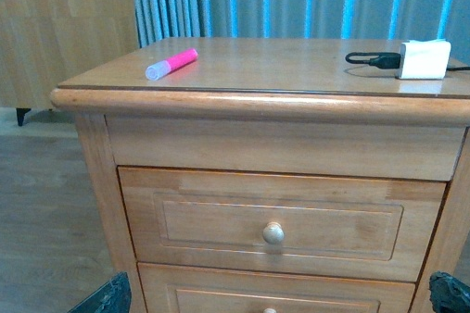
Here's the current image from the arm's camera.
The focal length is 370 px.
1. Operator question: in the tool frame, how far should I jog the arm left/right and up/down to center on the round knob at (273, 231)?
Right: 2.4 cm; down: 18.3 cm
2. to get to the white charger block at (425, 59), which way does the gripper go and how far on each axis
Right: 18.6 cm; up: 0.2 cm; forward: 34.6 cm
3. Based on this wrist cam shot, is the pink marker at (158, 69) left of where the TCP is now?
Yep
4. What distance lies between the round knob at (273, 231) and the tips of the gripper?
33.7 cm
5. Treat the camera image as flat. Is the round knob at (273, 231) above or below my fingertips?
Above
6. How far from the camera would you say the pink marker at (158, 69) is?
41.4 cm
